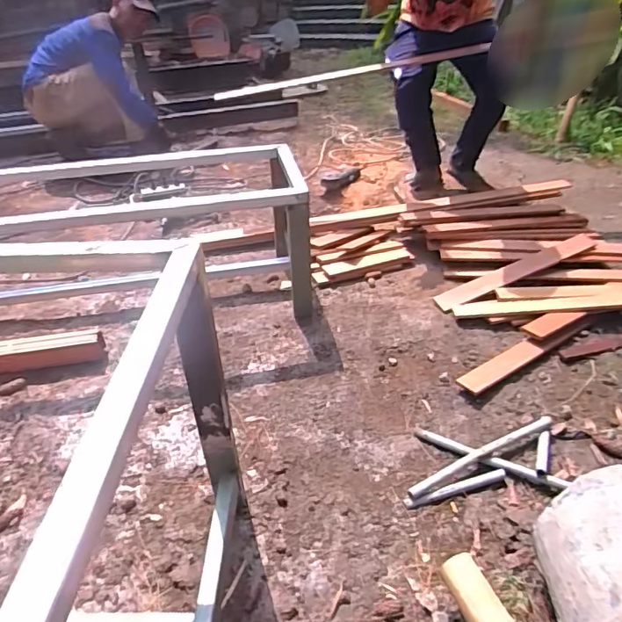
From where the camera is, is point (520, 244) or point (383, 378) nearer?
point (383, 378)

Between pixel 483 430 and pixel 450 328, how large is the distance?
372mm

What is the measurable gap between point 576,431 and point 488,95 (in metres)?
1.550

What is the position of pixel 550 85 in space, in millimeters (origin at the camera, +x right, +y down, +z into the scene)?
(956, -900, 2070)

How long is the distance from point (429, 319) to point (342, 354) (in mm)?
306

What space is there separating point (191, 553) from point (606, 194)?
2172mm

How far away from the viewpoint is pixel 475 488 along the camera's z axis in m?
1.085

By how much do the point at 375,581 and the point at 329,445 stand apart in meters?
0.318

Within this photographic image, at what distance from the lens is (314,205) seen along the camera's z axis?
7.262 feet

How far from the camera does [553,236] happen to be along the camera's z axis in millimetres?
1746

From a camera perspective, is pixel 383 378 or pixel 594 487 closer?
pixel 594 487

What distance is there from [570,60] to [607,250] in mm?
795

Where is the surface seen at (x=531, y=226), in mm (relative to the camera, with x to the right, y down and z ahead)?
(758, -292, 1785)

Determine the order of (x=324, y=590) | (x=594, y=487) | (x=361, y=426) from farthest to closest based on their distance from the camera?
(x=361, y=426), (x=324, y=590), (x=594, y=487)

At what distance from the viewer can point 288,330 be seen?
1.529 metres

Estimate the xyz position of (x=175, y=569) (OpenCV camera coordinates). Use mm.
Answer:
(-253, 481, 965)

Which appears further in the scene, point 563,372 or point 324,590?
point 563,372

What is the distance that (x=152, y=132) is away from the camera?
8.909 ft

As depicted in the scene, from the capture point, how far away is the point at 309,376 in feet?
4.512

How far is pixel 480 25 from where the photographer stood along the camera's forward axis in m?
1.993

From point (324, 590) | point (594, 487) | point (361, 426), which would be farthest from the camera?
point (361, 426)

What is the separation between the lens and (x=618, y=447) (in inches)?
45.54

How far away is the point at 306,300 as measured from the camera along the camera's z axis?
1.660 meters
